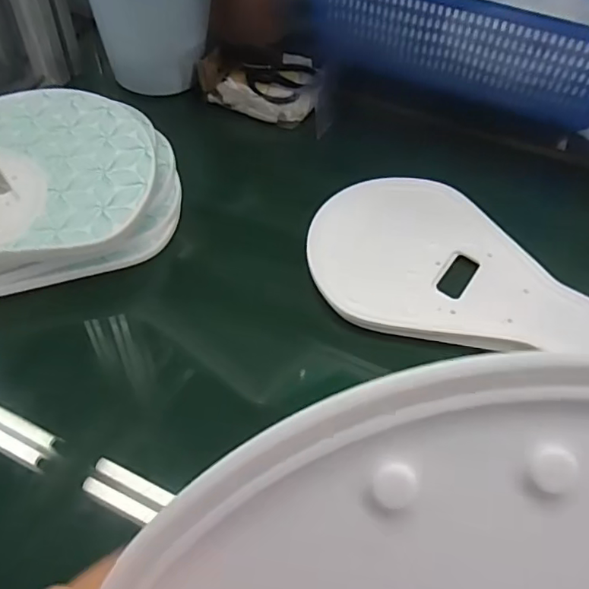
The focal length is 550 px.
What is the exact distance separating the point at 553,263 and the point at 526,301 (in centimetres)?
25.2

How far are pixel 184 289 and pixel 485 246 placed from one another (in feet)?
1.73

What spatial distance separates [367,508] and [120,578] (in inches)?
1.75

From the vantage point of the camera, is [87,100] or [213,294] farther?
[213,294]

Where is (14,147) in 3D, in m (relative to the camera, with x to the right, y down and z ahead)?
(-0.227, -0.119, 0.439)

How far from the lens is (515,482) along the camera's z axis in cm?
9.1

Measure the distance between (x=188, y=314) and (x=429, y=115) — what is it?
0.47m

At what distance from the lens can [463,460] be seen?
0.09 meters

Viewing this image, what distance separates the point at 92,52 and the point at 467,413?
65.0 cm

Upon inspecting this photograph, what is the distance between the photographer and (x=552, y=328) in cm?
41.9

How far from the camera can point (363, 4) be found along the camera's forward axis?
0.57m

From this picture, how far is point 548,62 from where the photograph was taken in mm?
545

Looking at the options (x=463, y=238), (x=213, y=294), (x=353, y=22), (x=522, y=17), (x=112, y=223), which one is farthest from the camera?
(x=213, y=294)

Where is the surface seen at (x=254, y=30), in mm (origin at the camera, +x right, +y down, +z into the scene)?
(-45, -300, 622)

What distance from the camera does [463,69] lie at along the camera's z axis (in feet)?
1.94

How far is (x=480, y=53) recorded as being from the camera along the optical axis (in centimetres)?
57.1

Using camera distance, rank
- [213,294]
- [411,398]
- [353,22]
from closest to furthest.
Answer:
1. [411,398]
2. [353,22]
3. [213,294]

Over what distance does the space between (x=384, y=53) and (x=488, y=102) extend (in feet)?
0.41

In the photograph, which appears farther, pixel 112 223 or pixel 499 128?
pixel 499 128

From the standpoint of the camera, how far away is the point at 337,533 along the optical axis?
9.4 cm

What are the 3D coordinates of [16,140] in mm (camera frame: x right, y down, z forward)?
(-228, -127, 445)

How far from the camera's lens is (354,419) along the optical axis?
91 millimetres
